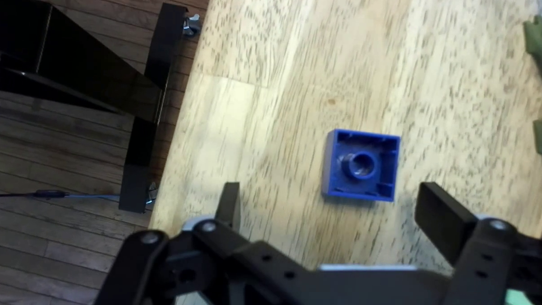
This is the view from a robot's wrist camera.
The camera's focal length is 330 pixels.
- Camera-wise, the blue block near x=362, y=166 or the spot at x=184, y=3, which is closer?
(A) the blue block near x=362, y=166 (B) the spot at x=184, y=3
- A
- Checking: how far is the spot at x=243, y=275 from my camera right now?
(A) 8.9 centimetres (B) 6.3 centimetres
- A
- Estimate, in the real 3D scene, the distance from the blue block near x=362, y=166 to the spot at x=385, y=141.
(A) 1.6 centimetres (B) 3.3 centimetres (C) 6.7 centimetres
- A
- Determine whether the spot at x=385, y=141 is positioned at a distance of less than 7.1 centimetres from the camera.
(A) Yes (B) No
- B
